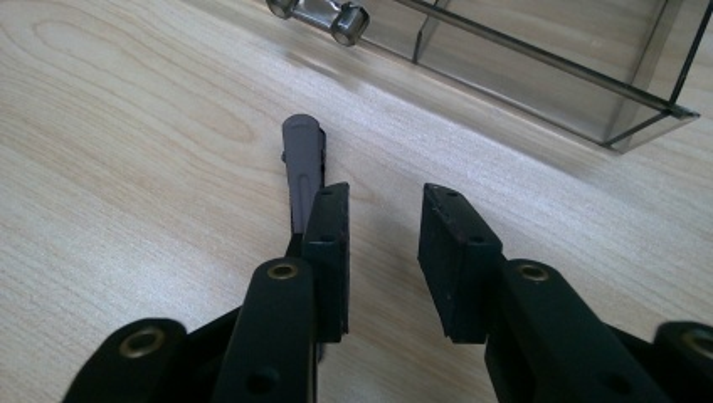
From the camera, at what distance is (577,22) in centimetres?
13.6

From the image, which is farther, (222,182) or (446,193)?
(222,182)

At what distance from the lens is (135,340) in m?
0.056

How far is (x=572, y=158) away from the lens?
0.125 m

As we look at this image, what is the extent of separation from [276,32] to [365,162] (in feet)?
0.206

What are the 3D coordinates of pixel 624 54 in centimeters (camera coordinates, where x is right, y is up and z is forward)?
(9.8, 5.4, 13.2)

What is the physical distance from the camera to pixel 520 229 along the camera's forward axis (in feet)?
0.395

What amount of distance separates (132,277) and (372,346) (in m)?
0.082

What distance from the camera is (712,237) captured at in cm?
11.7

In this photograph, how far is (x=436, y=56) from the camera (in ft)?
0.439

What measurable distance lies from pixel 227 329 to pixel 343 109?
0.292 ft

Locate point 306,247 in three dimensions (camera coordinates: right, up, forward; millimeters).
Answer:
(-10, -9, 72)

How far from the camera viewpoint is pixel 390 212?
0.123m

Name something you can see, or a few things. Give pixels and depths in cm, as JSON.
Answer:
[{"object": "peg", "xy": [303, 162], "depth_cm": 11.7}]

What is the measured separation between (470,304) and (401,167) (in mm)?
63

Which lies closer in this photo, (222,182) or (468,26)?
(468,26)

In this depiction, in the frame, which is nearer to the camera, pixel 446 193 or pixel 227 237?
pixel 446 193

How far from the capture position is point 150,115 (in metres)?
0.134
